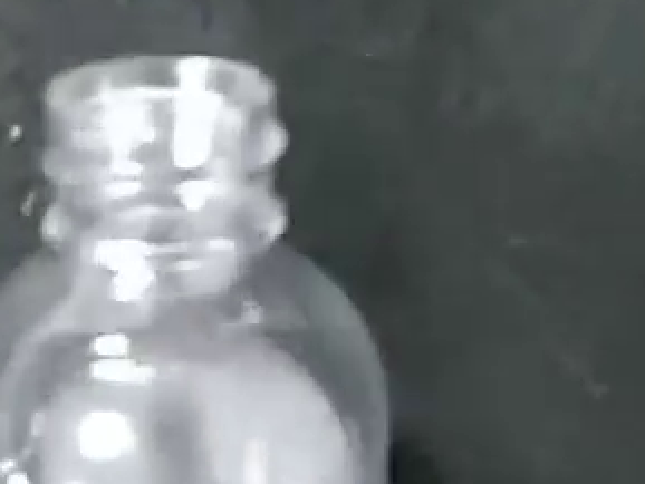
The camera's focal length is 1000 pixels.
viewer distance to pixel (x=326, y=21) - 4.1 inches
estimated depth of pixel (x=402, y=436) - 4.8 inches
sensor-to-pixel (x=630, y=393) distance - 4.7 inches
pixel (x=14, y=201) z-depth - 4.3 inches
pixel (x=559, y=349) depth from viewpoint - 4.6 inches
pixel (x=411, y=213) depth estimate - 4.4 inches
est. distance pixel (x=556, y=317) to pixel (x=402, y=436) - 0.9 inches
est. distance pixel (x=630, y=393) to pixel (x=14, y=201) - 2.9 inches
